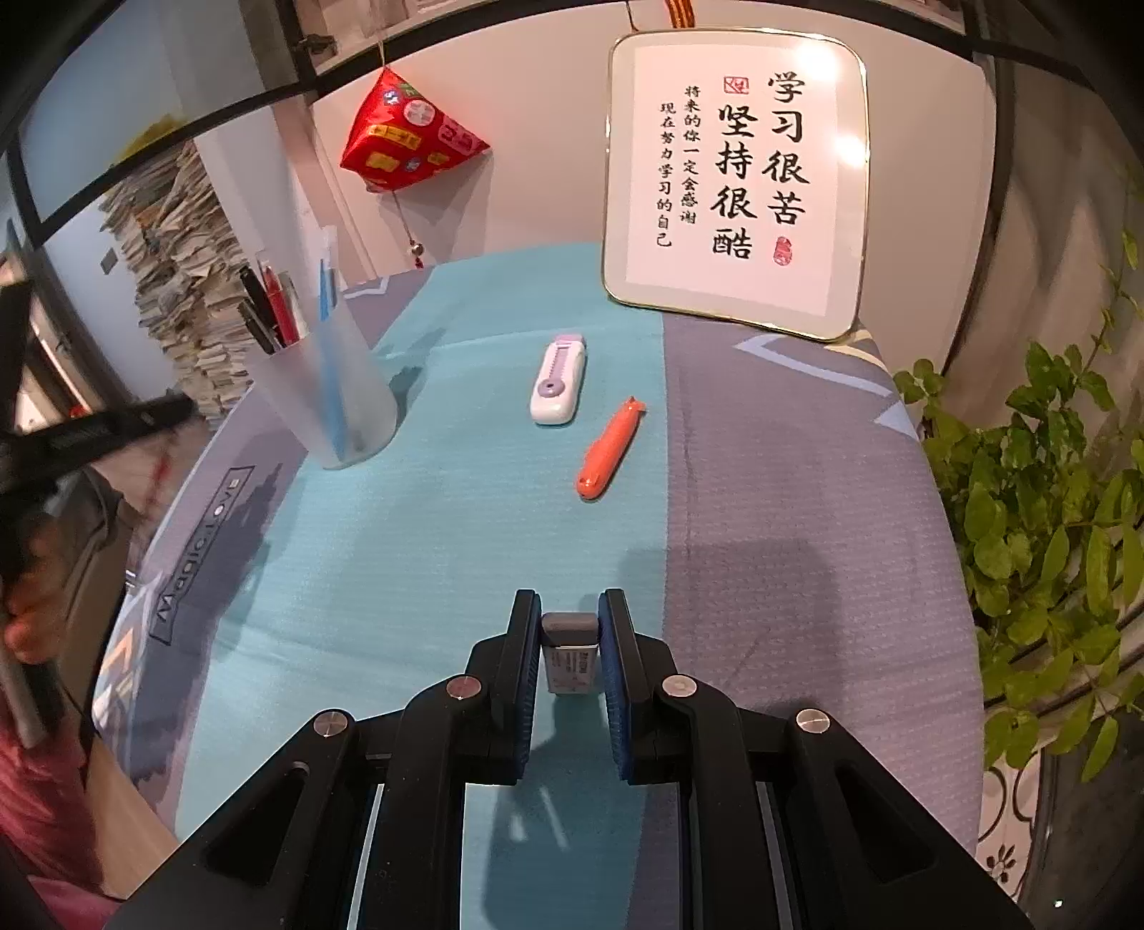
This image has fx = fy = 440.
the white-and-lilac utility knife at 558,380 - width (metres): 0.03
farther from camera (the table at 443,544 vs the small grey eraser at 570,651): table
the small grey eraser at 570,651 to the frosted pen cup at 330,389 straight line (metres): 0.20
